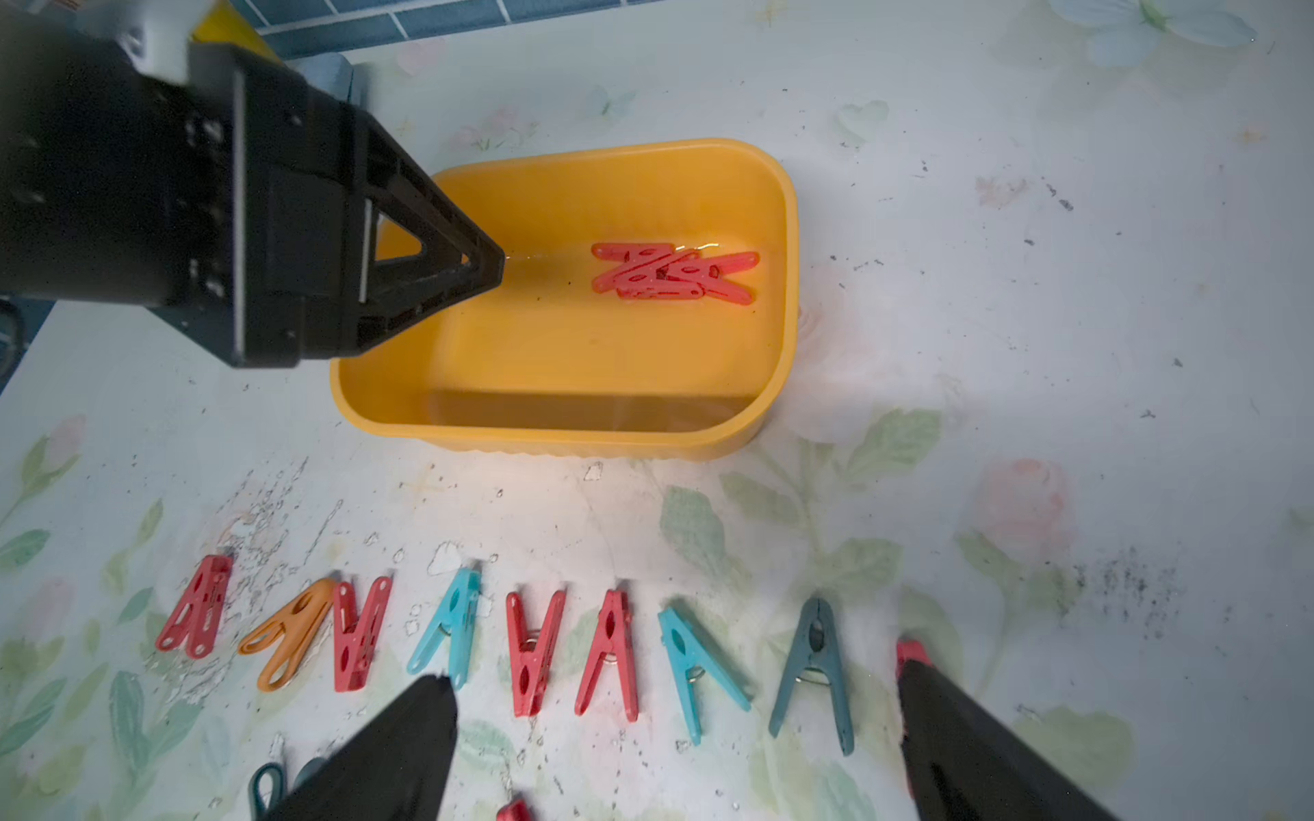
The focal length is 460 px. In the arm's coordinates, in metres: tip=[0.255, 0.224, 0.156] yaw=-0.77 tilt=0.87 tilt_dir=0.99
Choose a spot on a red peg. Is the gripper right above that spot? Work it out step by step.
Red peg: pixel (531, 651)
Going straight down, the gripper lands at: (728, 654)
Error right in the image ~ -0.098 m
Error up in the image ~ -0.001 m
Image right, in the arm's axes = (cos(yaw), sin(yaw)) = (cos(-0.77), sin(-0.77)) = (0.718, -0.696)
Image up, in the arm's axes = (-sin(yaw), cos(yaw)) = (0.696, 0.718)
Move = error right * image right + error up * image up = -0.098 * (0.718, -0.696) + (-0.001) * (0.696, 0.718) = (-0.071, 0.067) m
Goal = tip + move = (0.255, 0.224) + (-0.071, 0.067) = (0.184, 0.291) m
Distance to move = sqrt((-0.071)**2 + 0.067**2) = 0.098 m
Lined up (within 0.02 m)? 0.098 >= 0.02, so no
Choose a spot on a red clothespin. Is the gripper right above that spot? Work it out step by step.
Red clothespin: pixel (198, 611)
Going straight down, the gripper lands at: (728, 654)
Error right in the image ~ -0.319 m
Error up in the image ~ 0.016 m
Image right, in the arm's axes = (cos(yaw), sin(yaw)) = (cos(-0.77), sin(-0.77)) = (0.718, -0.696)
Image up, in the arm's axes = (-sin(yaw), cos(yaw)) = (0.696, 0.718)
Move = error right * image right + error up * image up = -0.319 * (0.718, -0.696) + 0.016 * (0.696, 0.718) = (-0.218, 0.234) m
Goal = tip + move = (0.255, 0.224) + (-0.218, 0.234) = (0.037, 0.458) m
Distance to move = sqrt((-0.218)**2 + 0.234**2) = 0.320 m
Lined up (within 0.02 m)? 0.320 >= 0.02, so no
